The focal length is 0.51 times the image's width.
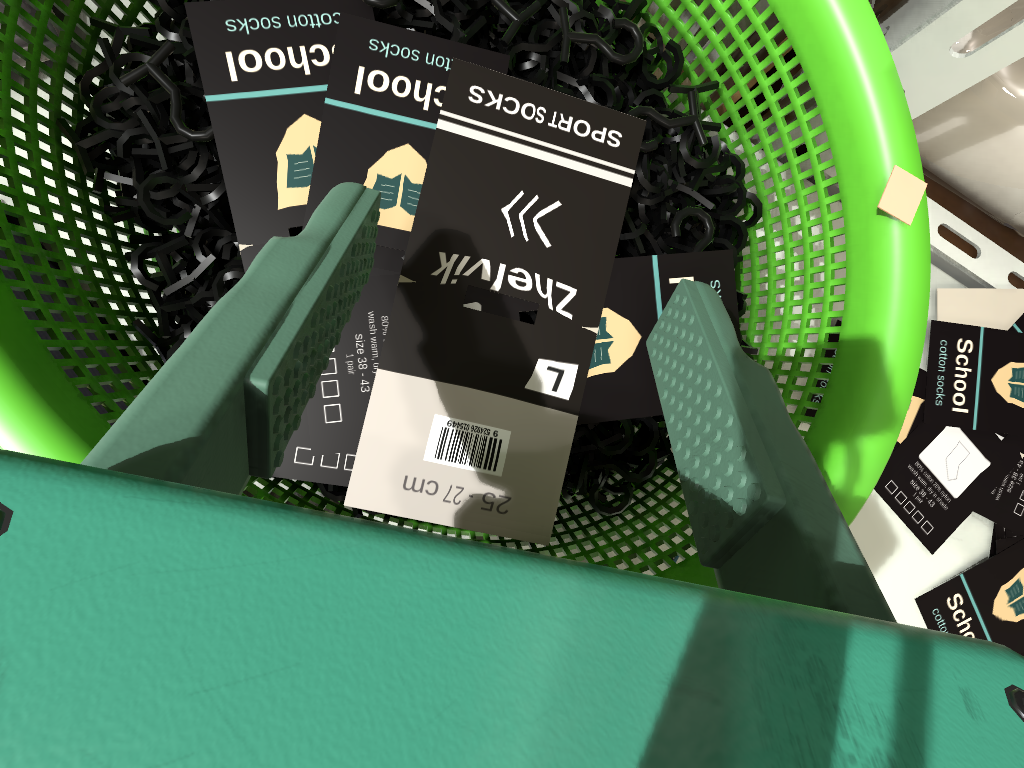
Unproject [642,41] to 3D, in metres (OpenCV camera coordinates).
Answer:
(0.043, -0.112, 0.176)

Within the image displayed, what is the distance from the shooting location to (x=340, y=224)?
4.30 inches

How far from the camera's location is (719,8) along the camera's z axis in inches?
6.78

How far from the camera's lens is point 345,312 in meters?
0.117

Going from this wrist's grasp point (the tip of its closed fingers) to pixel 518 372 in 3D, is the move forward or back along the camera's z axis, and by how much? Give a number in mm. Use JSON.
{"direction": "forward", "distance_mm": 25}

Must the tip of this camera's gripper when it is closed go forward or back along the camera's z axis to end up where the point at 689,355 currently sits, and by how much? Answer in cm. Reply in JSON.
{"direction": "back", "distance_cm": 2.1}

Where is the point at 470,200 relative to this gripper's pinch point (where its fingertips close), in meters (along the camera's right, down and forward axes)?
(-0.017, -0.025, 0.023)

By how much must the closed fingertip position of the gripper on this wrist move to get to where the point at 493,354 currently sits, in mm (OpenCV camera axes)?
(-9, 23, 24)

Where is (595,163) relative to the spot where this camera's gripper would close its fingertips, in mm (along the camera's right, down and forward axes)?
(23, -39, 29)

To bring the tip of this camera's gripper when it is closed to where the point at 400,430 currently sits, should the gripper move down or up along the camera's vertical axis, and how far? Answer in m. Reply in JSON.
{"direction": "down", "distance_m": 0.046}

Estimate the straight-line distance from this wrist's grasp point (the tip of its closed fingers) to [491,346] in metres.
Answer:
0.033

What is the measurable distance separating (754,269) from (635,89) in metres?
0.077

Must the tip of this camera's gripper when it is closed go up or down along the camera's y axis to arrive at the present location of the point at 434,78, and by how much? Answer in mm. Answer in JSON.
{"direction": "up", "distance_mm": 62}

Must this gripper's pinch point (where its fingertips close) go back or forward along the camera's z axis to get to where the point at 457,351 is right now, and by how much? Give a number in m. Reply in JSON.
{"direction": "forward", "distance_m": 0.022}

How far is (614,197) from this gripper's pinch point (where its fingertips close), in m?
0.050

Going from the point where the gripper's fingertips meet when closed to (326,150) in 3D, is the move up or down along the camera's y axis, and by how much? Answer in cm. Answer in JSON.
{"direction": "up", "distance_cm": 3.8}

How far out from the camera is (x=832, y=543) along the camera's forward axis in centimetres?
8.0

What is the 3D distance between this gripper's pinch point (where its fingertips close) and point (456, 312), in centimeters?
3.2

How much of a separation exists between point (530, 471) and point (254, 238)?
10.8cm

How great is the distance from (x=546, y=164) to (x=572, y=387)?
0.071 meters
